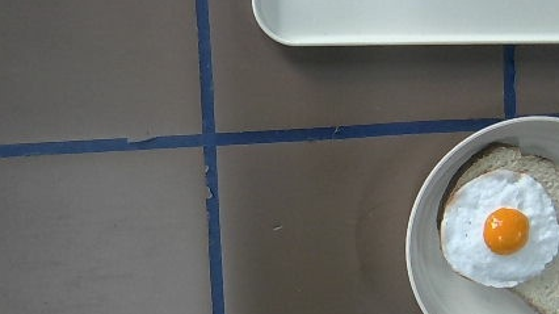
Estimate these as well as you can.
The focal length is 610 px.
Can the hand, opened 6 inches, get around the fried egg? Reply YES or NO.
YES

